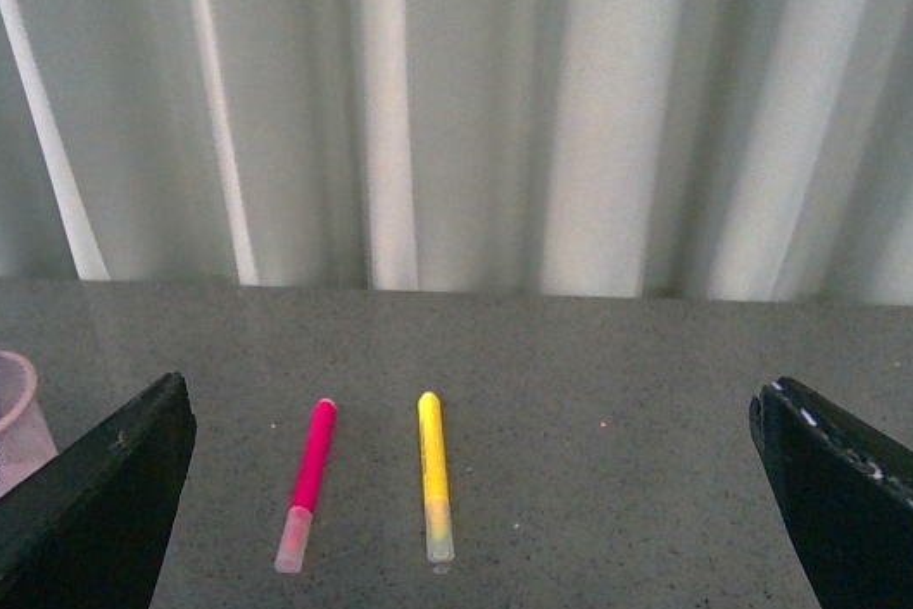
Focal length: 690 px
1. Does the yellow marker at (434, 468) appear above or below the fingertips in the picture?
below
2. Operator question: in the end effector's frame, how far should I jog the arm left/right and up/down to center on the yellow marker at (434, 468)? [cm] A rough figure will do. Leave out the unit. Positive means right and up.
(1, -28)
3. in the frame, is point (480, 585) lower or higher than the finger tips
lower
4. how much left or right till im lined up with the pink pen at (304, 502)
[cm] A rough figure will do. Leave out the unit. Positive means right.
-7
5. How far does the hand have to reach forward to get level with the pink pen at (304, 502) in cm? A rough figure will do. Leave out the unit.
21
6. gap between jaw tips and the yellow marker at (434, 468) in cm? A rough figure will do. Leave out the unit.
37
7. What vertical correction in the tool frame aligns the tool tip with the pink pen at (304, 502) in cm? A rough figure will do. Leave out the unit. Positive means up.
-29
